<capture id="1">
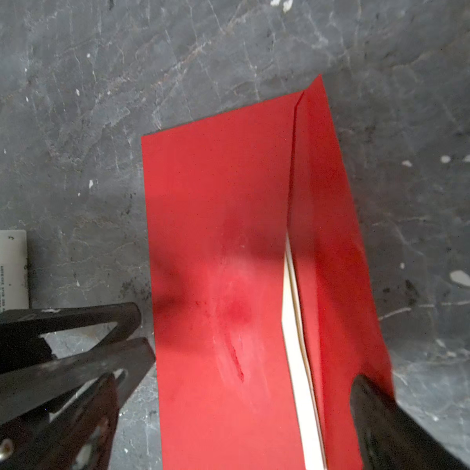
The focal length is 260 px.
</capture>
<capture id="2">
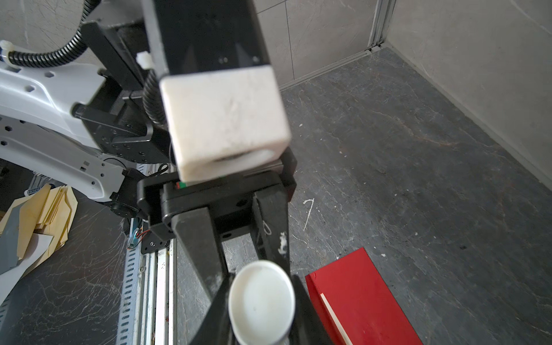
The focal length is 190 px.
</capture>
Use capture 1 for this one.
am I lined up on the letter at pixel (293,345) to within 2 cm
No

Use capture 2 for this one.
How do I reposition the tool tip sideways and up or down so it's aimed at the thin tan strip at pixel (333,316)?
In the wrist camera view, aligning the jaws with the thin tan strip at pixel (333,316) takes a move of 11.8 cm right and 25.8 cm down.

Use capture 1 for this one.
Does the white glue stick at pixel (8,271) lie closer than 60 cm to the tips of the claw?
Yes

